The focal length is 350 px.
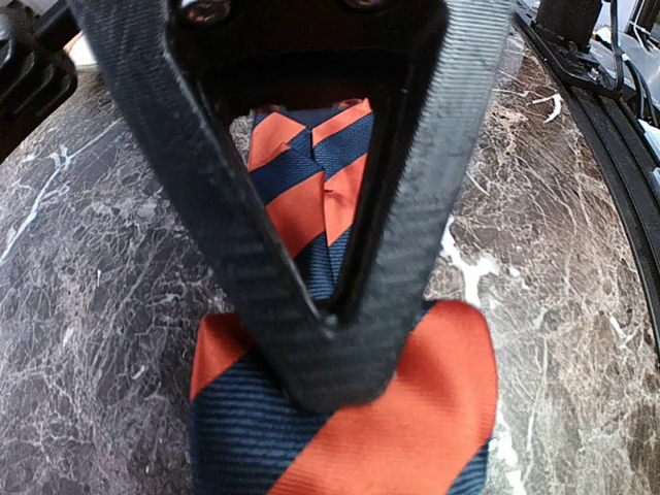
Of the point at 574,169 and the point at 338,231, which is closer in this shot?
the point at 338,231

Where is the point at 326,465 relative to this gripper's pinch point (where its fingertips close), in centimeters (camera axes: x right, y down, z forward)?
(-0.2, -2.0, -4.3)

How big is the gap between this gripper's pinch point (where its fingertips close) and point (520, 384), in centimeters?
7.0

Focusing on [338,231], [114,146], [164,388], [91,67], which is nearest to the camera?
[164,388]

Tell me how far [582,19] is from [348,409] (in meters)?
0.381

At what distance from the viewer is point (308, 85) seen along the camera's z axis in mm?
64

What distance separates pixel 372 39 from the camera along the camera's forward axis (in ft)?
0.160

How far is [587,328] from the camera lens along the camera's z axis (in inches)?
4.52

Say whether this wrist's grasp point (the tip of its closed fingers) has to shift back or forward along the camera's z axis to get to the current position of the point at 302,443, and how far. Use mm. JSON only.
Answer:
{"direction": "back", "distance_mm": 41}

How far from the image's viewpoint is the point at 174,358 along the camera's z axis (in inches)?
4.51

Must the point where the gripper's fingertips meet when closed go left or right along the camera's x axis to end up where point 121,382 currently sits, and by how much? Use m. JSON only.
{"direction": "left", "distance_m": 0.075}

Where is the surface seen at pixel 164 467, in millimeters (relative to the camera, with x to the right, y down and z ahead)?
(-51, 72, 93)

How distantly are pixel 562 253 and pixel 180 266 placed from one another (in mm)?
166

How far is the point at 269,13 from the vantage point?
1.62 inches

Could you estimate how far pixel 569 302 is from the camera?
0.122 meters

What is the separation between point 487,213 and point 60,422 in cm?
19.9

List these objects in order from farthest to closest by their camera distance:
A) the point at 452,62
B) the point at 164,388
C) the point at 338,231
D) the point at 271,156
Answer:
the point at 271,156, the point at 338,231, the point at 164,388, the point at 452,62

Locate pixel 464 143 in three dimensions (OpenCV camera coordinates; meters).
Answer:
(0.020, -0.015, 0.046)

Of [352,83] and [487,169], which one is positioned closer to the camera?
[352,83]

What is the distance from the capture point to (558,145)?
6.97 inches

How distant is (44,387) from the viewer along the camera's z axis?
105mm

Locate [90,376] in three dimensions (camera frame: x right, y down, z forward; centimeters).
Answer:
(-8.8, 4.9, 10.9)

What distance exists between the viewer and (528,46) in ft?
0.863

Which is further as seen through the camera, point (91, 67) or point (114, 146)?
point (91, 67)

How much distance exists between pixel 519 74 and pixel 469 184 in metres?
0.152

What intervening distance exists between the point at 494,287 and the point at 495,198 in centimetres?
4.9

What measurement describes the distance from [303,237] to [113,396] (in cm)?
9.3
